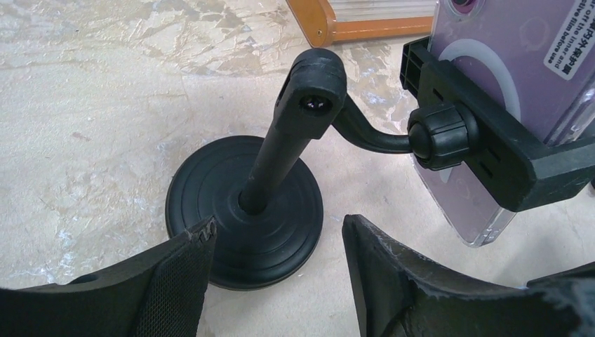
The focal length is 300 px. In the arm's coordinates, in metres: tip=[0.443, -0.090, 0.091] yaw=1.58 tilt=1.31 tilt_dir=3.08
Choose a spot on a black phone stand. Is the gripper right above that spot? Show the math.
Black phone stand: at (245, 210)
Going straight down, the gripper lands at: (263, 248)
Offset right in the picture ~ -0.015 m
Offset up in the picture ~ 0.023 m
Picture right, in the arm's axes = (cos(yaw), sin(yaw)) = (cos(1.58), sin(1.58)) = (-0.009, 1.000)
Picture up, in the arm's axes = (-sin(yaw), cos(yaw)) = (-1.000, -0.009)
Move = offset right * picture right + offset up * picture up = -0.015 * (-0.009, 1.000) + 0.023 * (-1.000, -0.009) = (-0.023, -0.015) m
Target = tip + move = (0.443, -0.090) + (-0.023, -0.015) = (0.420, -0.105) m
Distance to move = sqrt((-0.023)**2 + (-0.015)**2) = 0.027 m
Lined up (within 0.02 m)? 0.027 >= 0.02, so no
